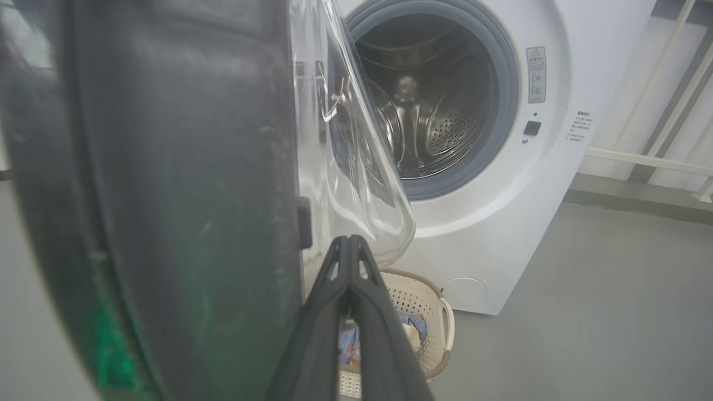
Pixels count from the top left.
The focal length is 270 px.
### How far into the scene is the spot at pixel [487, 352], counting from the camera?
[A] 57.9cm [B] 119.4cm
A

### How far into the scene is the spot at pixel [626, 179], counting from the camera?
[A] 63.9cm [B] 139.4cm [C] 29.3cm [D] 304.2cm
B

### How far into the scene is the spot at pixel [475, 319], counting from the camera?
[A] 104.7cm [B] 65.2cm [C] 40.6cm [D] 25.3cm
B

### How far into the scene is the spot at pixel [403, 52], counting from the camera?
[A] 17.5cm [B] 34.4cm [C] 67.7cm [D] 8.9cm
C

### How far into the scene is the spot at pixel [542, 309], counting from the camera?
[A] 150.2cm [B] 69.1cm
B

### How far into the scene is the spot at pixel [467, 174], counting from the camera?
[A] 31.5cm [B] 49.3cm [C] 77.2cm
B

